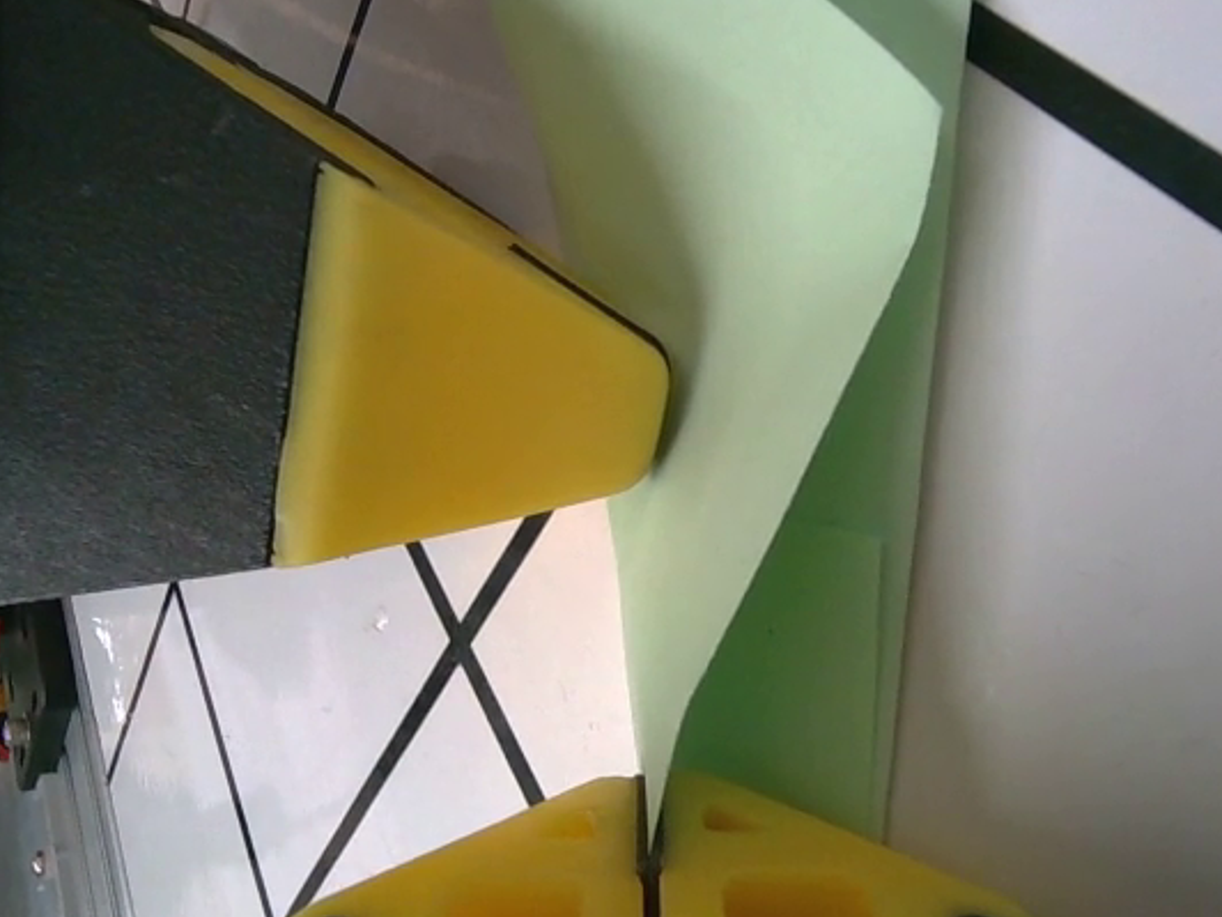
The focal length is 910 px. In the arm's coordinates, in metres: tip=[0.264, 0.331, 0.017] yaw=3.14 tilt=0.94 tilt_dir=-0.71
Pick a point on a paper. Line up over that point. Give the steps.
Paper: pixel (738, 148)
Where the gripper would land: (709, 811)
Offset right in the image ≈ 0.012 m
Offset up in the image ≈ 0.068 m
Image right, in the arm's axes = (cos(yaw), sin(yaw)) = (cos(3.14), sin(3.14)) = (-1.000, 0.002)
Image up, in the arm's axes = (-sin(yaw), cos(yaw)) = (-0.002, -1.000)
Move = offset right × image right + offset up × image up = 0.012 × (-1.000, 0.002) + 0.068 × (-0.002, -1.000) = (-0.012, -0.068) m
New position = tip + move = (0.264, 0.331) + (-0.012, -0.068) = (0.252, 0.263) m
Distance to move = √((-0.012)² + (-0.068)²) = 0.069 m
Lined up already (within 0.02 m)? 0.069 ≥ 0.02, so no
